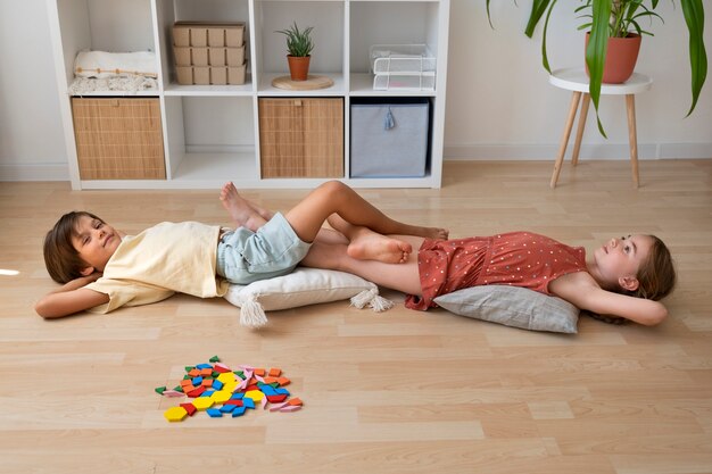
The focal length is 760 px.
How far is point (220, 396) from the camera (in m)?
1.673
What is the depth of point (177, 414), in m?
1.609
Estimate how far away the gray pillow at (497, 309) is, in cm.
195.4
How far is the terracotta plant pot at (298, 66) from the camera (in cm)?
292.5
